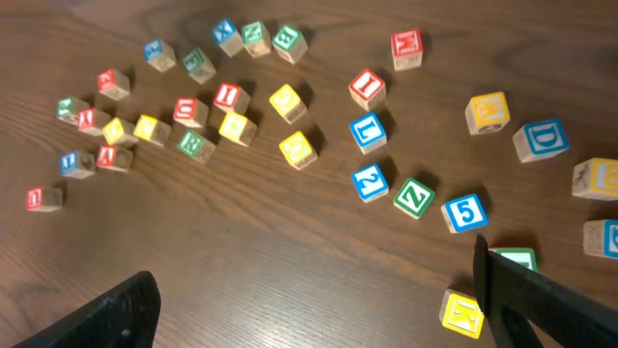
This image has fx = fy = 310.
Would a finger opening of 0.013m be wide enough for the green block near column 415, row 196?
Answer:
no
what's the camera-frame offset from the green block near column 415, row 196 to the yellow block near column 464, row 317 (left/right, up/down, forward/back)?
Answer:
right 0.033m, then down 0.105m, then back 0.031m
